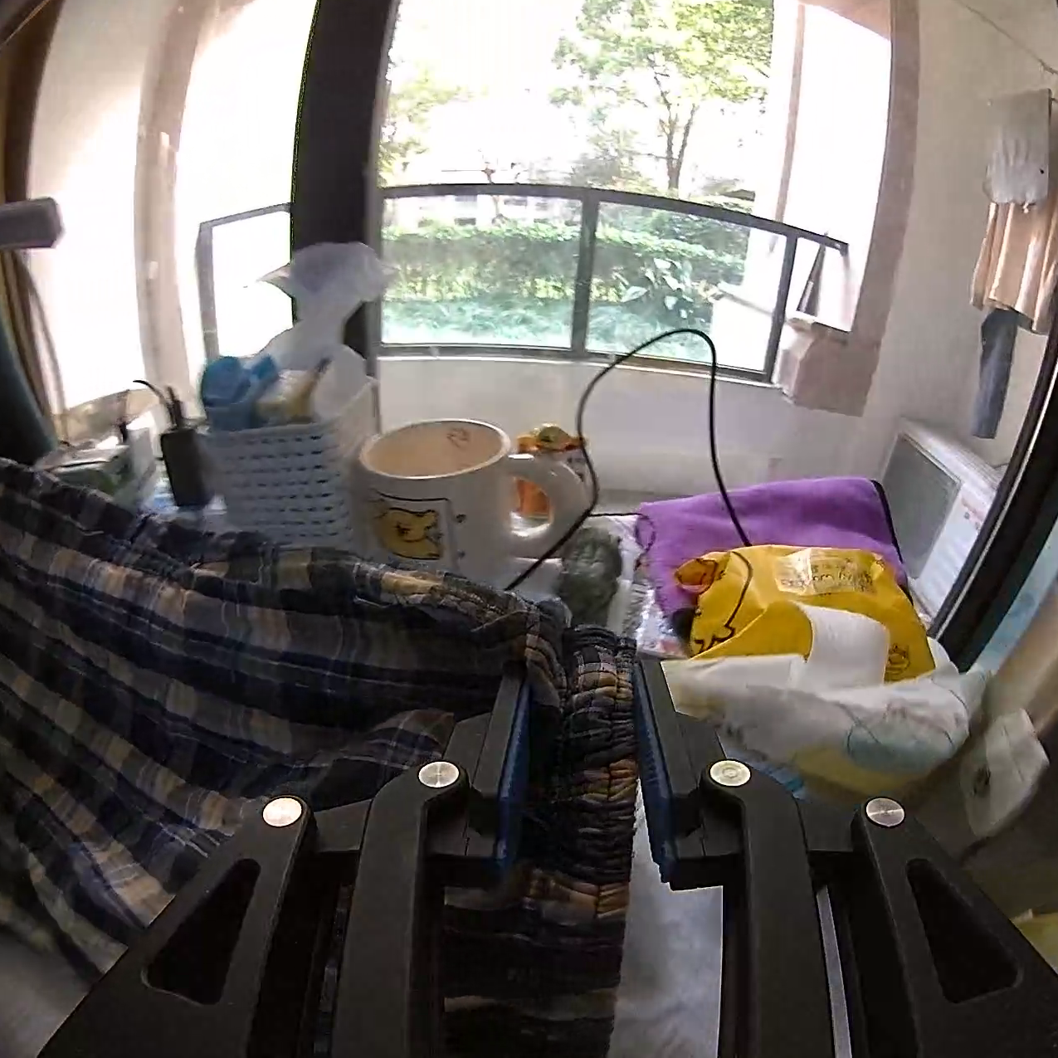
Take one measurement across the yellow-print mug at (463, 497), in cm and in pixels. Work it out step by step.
True size ~ 14.0 cm
Opposite edges: (358, 479), (577, 517)
Size in pixels = sqrt((577 - 358)**2 + (517 - 479)**2) = 222 px
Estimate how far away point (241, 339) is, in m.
1.605
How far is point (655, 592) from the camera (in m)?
0.311
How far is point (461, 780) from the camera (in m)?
0.073
